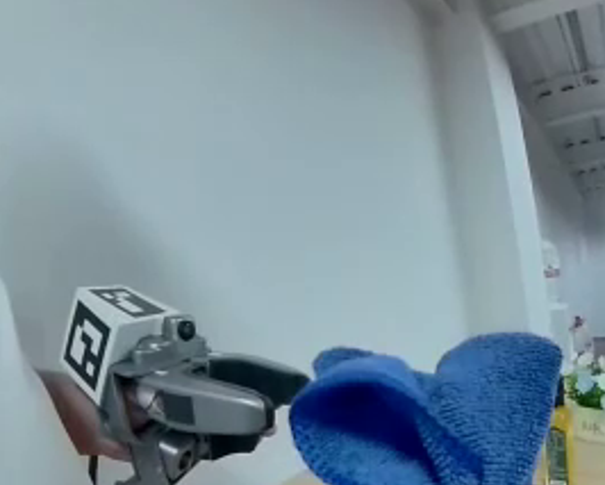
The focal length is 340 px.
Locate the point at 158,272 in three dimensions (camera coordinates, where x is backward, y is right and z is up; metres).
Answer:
(-0.689, -0.273, -0.048)

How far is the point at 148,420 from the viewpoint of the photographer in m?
0.258

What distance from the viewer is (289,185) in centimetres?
93.4

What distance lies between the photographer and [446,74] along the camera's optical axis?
1.646 m

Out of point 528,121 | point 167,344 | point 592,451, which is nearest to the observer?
point 167,344

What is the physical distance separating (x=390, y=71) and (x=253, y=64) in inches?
26.31

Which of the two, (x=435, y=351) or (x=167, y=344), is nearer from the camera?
(x=167, y=344)

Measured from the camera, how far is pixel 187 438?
271 mm

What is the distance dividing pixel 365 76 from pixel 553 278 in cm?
176.6

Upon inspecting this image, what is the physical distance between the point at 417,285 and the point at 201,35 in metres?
0.989

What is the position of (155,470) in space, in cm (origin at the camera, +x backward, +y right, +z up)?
(-25.3, -13.1, -16.8)

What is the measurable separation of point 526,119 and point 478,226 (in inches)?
84.33

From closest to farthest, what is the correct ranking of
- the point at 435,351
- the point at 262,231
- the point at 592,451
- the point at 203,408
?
the point at 203,408
the point at 592,451
the point at 262,231
the point at 435,351

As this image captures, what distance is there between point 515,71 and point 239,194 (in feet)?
9.966

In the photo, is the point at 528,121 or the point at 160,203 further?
the point at 528,121

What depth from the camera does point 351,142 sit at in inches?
44.29

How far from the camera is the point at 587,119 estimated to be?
3.321m

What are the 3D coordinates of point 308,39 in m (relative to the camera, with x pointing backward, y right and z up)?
(-1.080, -0.020, 0.626)

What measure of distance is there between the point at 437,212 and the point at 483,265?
352 mm

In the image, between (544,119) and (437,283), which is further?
(544,119)

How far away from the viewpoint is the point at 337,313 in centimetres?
93.4

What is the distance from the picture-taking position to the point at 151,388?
243 millimetres

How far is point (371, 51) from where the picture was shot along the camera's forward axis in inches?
50.97
